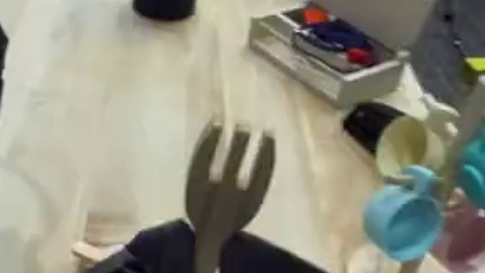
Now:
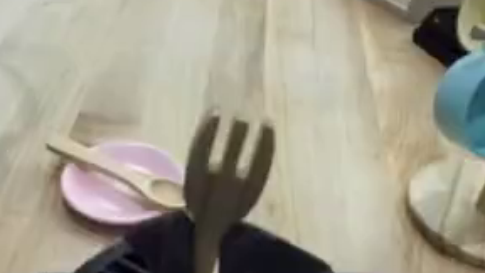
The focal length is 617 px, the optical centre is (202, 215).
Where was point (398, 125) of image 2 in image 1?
[335, 210]
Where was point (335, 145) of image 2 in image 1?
[290, 231]
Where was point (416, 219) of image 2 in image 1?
out of view
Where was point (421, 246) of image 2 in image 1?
out of view
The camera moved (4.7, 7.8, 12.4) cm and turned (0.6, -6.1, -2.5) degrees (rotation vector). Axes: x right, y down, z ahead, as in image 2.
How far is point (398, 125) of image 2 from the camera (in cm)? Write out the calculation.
In image 1: (335, 210)
Lens distortion: small
With the camera's turn undone = (335, 210) rotated by (-0.6, 6.1, 2.5) degrees = (406, 224)
Disparity in y = 224 - 125 = 99 px
Pixels from centre = 224 - 215 = 9 px
Depth = (focal length * move down - pixels from centre * move ahead) / disparity = (617 * 7.8 - 9 * 12.4) / 99 = (4812.6 - 111.6) / 99 = 4701 / 99 = 47.5 cm
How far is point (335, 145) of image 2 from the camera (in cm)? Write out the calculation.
In image 1: (290, 231)
Lens distortion: small
With the camera's turn undone = (290, 231) rotated by (-0.6, 6.1, 2.5) degrees = (357, 243)
Disparity in y = 243 - 145 = 98 px
Pixels from centre = 243 - 215 = 28 px
Depth = (focal length * move down - pixels from centre * move ahead) / disparity = (617 * 7.8 - 28 * 12.4) / 98 = (4812.6 - 347.2) / 98 = 4465.4 / 98 = 45.6 cm
